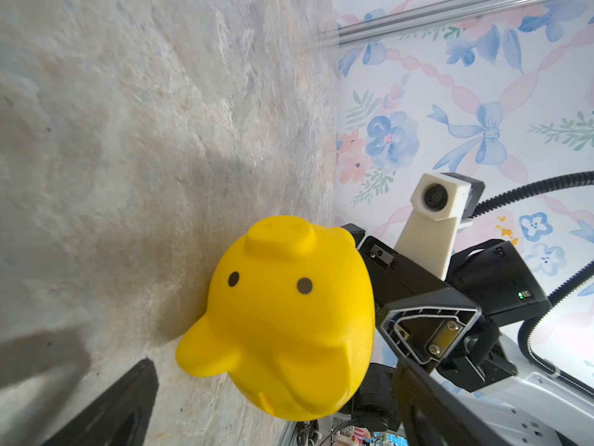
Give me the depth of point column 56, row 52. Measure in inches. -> Roughly 3.0 in.
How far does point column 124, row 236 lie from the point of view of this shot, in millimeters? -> Maybe 98 mm.
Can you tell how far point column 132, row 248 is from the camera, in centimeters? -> The camera is 10.2 cm from point column 132, row 248.
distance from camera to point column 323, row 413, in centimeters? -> I'd estimate 10.3 cm.
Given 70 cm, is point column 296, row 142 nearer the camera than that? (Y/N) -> Y.
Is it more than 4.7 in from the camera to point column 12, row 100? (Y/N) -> N.
